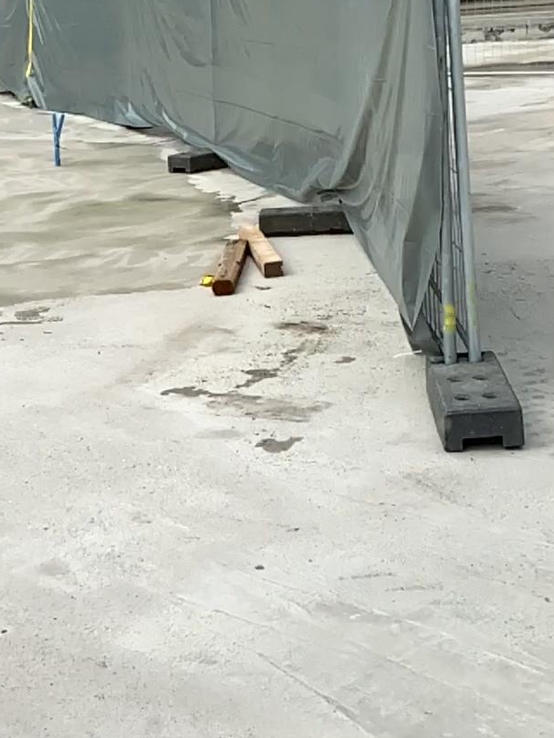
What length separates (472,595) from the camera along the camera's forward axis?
3662mm

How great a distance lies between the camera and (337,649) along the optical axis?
3.40 meters

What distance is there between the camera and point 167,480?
14.7ft

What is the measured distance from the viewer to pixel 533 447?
4.65m

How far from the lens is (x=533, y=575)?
3.77m

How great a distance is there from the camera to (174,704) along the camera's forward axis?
3.18 meters
